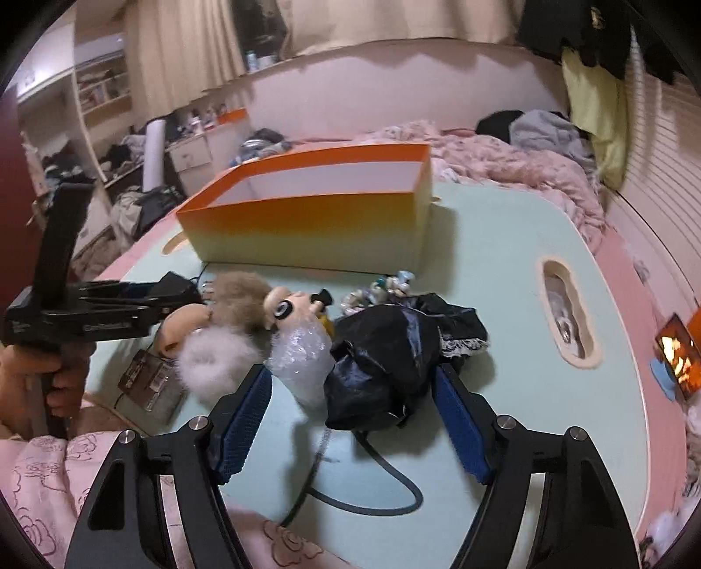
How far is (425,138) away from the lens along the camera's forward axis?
1.003 metres

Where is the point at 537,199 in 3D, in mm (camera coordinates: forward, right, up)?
(255, 227, 119)

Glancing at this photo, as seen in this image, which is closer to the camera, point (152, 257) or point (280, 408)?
point (280, 408)

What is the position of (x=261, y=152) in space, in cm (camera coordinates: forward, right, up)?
(136.6, -52.5, 85.2)

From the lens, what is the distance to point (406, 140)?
1.016 m

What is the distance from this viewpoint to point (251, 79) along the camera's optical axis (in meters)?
1.196

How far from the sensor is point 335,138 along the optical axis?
1.364 m

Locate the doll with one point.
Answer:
(289, 307)

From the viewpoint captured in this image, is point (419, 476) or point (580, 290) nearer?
point (419, 476)

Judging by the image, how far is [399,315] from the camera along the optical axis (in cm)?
11.8

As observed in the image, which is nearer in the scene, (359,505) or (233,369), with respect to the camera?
(359,505)

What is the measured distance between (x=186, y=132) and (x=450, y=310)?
1.981 m

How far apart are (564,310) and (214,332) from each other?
24.8cm

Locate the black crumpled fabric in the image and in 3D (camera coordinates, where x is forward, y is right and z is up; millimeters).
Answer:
[394, 350], at (107, 17, -22)

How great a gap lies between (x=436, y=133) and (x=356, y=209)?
3.794ft

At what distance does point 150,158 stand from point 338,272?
1.885m

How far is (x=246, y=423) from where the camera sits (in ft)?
0.266

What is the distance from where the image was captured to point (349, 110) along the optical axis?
1238 mm

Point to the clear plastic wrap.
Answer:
[302,355]

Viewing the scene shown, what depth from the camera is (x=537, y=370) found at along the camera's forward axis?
12.5 cm
